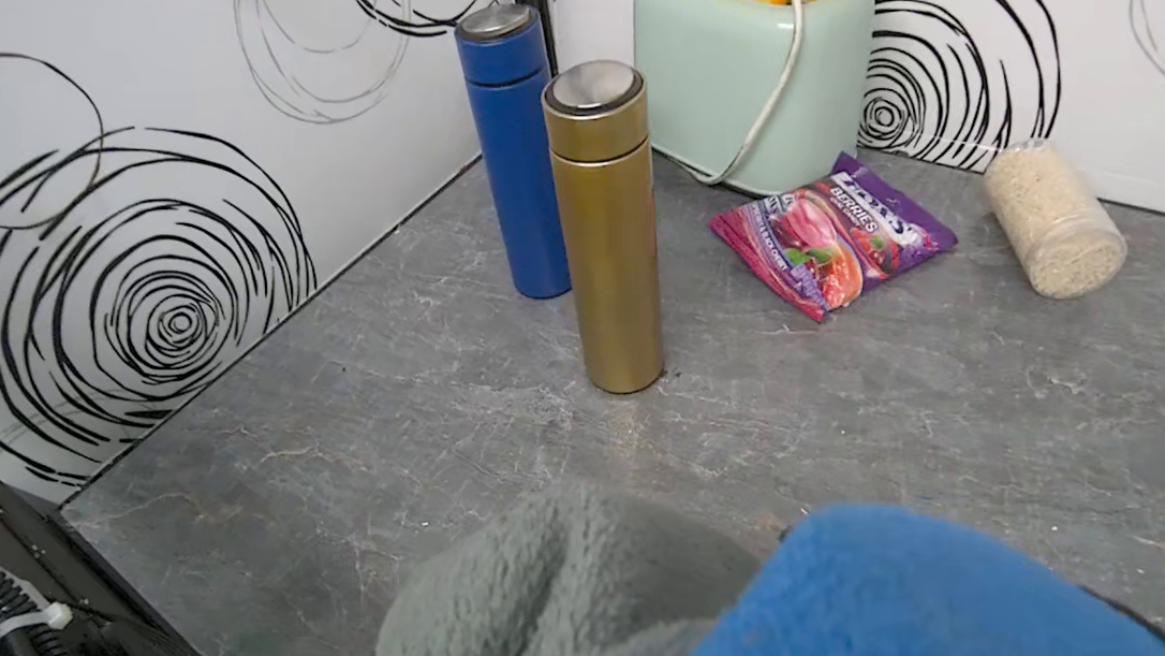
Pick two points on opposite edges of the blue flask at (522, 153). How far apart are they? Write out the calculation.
True span ≈ 22.4 cm
Edges: (493, 6), (551, 296)
Apparent span = √((551 - 493)² + (296 - 6)²) = 296 px
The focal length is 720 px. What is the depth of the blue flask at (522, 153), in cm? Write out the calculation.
Depth = focal length × true span / apparent span = 720 × 22.4 / 296 = 54.5 cm
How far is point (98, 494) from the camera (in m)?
0.575
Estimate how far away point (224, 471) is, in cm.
57.2
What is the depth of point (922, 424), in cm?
51.4
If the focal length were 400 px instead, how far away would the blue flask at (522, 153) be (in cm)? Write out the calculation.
Depth = focal length × true span / apparent span = 400 × 22.4 / 296 = 30.3 cm
